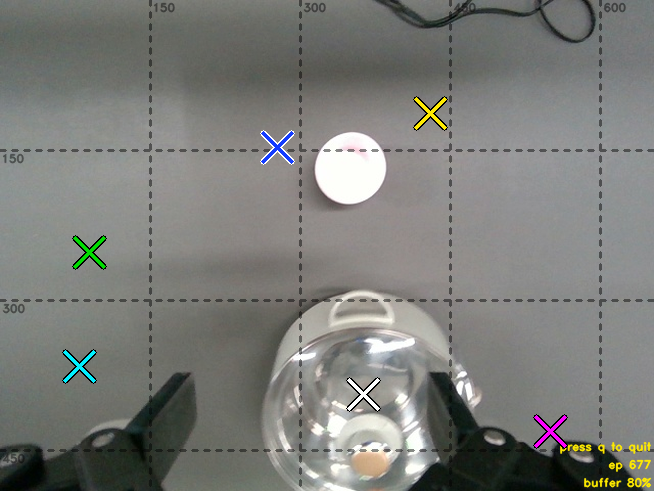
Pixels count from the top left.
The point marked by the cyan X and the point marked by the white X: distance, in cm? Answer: 42.9
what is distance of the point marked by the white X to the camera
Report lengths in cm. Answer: 57.5
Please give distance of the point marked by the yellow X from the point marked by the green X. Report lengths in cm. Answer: 50.3
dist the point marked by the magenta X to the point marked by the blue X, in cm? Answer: 58.2
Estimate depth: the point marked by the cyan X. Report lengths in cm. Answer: 59.2
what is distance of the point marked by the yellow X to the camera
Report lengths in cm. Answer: 50.4
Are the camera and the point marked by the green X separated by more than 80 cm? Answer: no
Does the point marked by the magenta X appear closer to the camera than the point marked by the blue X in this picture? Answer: no
